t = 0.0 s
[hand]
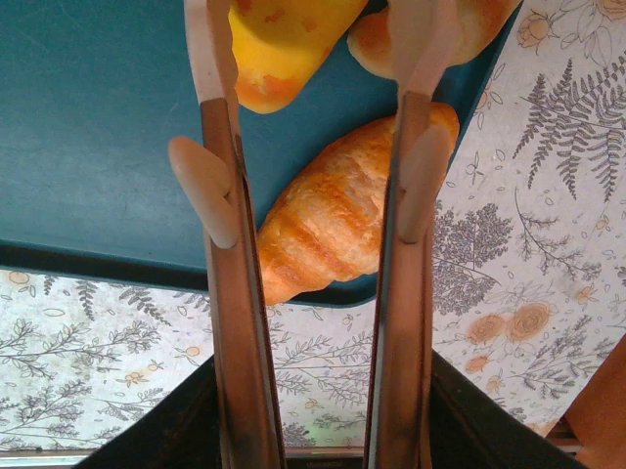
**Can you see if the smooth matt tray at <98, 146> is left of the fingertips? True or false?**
true

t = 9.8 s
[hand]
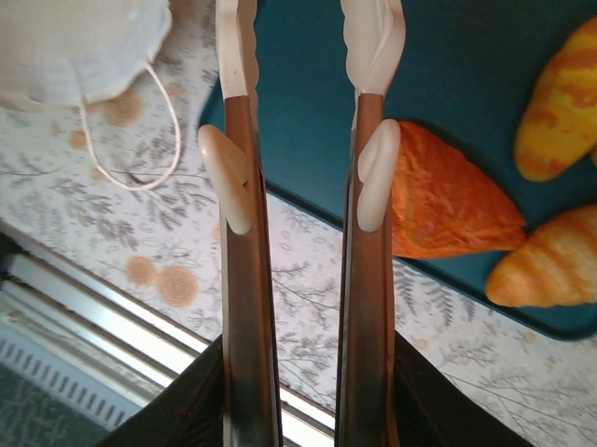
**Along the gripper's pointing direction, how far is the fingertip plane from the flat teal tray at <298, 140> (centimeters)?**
24.9

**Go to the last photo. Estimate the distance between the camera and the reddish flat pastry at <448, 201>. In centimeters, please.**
26.1

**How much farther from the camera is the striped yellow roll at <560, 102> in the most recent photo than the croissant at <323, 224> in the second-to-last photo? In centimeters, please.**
8.5

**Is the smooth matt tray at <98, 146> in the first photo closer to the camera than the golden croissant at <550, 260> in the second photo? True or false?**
true

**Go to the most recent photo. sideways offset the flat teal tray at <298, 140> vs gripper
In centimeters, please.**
left by 0.4

